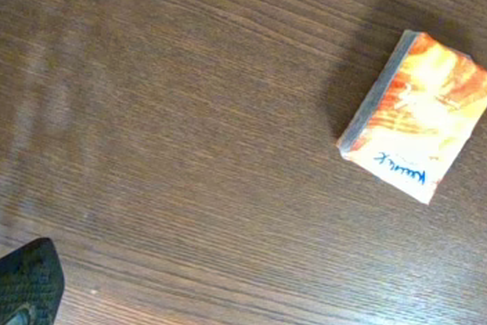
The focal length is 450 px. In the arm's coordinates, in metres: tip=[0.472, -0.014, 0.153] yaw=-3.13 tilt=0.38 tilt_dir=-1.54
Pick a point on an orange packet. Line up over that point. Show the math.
Orange packet: at (426, 101)
Spot straight below the gripper: (284, 140)
Gap right in the image: about 0.069 m
Gap up in the image: about 0.025 m
Image right, in the arm's axes = (cos(yaw), sin(yaw)) = (cos(-3.13), sin(-3.13)) = (-1.000, -0.012)
Image up, in the arm's axes = (-sin(yaw), cos(yaw)) = (0.012, -1.000)
Move = gap right * image right + gap up * image up = 0.069 * (-1.000, -0.012) + 0.025 * (0.012, -1.000) = (-0.069, -0.026) m
New position = tip + move = (0.472, -0.014) + (-0.069, -0.026) = (0.403, -0.040) m
Distance to move = sqrt((-0.069)^2 + (-0.026)^2) = 0.074 m
Lined up already (within 0.02 m)? 0.074 >= 0.02, so no
